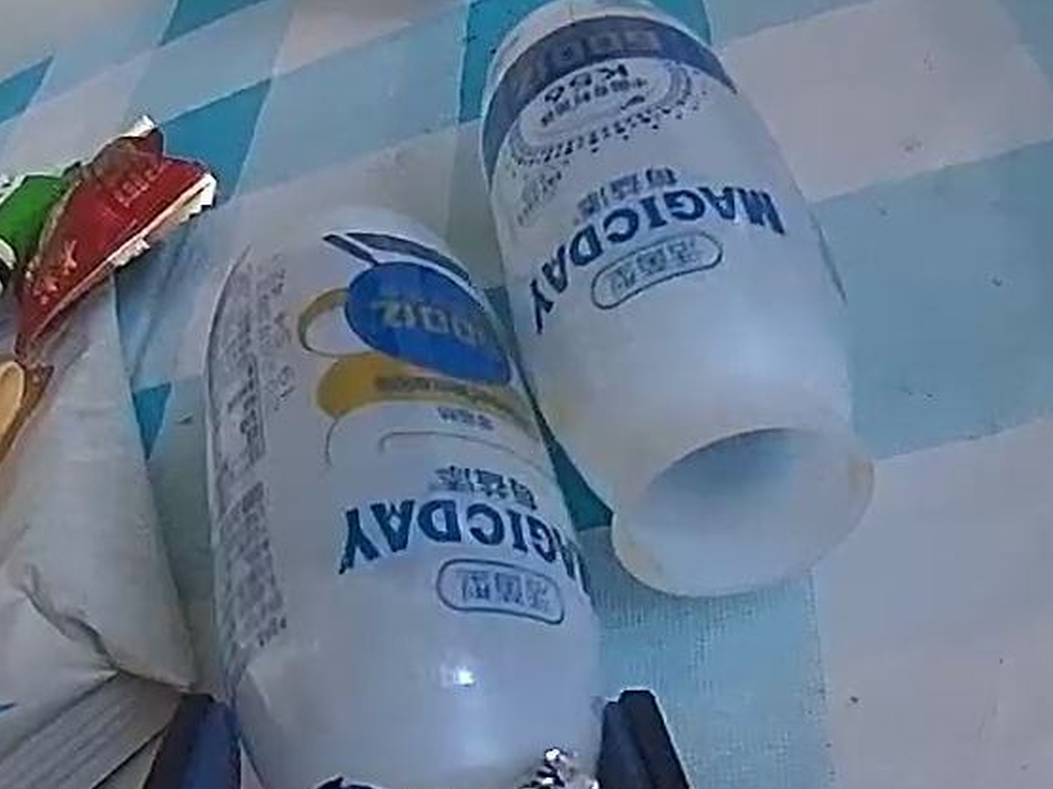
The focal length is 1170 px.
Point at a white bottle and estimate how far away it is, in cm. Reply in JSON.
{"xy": [670, 287], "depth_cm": 12.7}
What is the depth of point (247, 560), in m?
0.121
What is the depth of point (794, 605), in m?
0.139
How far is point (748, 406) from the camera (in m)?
0.122
